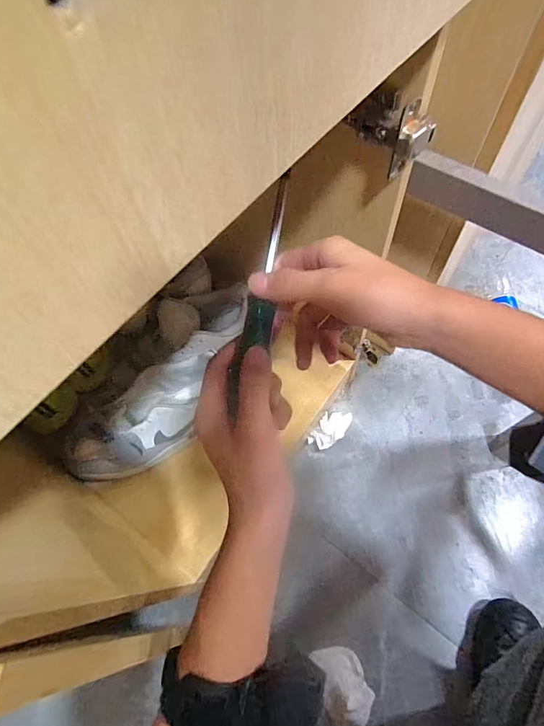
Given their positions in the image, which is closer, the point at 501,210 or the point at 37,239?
the point at 37,239

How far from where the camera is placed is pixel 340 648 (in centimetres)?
56.9

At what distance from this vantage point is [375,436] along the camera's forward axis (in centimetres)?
69.6

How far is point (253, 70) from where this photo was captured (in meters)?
0.11

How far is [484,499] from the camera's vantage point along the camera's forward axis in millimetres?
642

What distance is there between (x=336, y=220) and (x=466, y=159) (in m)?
0.14

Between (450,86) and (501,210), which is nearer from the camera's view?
(450,86)

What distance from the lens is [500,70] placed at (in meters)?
0.31

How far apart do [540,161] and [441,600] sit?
999 millimetres

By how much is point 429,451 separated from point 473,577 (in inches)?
7.36

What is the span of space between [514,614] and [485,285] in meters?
0.56

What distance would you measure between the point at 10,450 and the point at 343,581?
19.40 inches

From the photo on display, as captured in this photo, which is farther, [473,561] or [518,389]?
[473,561]

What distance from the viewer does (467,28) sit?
0.30m

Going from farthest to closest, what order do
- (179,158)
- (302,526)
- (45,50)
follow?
1. (302,526)
2. (179,158)
3. (45,50)

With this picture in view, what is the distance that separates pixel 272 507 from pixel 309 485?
1.295 feet

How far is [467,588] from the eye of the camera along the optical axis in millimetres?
587

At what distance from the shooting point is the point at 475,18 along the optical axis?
0.29 m

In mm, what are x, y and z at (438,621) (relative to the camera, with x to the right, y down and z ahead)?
(237, 363, 576)

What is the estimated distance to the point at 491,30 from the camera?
29.3 centimetres

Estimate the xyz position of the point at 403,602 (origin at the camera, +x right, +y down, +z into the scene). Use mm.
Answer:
(193, 343, 592)

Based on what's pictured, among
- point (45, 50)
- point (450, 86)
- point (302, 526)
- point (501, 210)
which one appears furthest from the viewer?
point (501, 210)

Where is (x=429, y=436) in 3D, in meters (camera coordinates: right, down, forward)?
(0.273, 0.125, 0.689)
